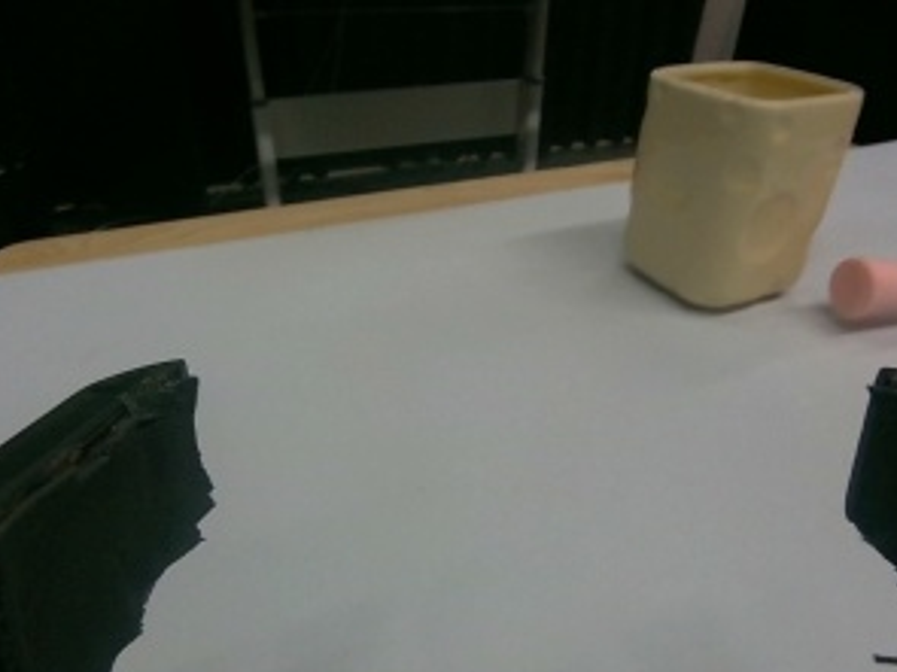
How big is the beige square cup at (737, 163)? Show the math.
True size ≈ 14.2 cm
Opposite edges: (702, 306), (762, 64)
Size in the image = √((762 - 702)² + (306 - 64)²) = 249 px
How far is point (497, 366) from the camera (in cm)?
31.4
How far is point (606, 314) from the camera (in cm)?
35.7
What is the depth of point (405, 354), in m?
0.321
